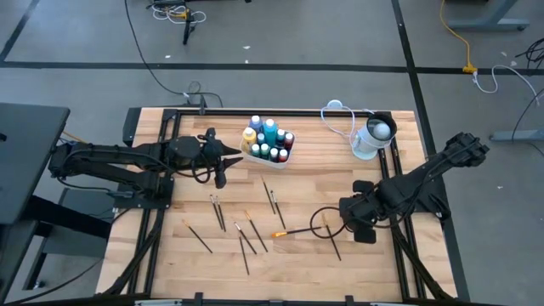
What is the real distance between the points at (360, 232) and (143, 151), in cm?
64.1
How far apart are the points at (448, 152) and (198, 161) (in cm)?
63.6
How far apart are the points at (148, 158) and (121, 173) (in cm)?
20.4
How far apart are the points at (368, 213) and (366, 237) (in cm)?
12.5
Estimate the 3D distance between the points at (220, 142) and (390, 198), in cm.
45.9
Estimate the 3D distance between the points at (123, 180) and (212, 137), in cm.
34.4
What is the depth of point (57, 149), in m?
0.72
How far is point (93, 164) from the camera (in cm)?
78.2
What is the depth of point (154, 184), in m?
0.91
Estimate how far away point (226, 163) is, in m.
0.78
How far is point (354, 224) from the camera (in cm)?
68.7
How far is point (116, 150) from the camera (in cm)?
70.8
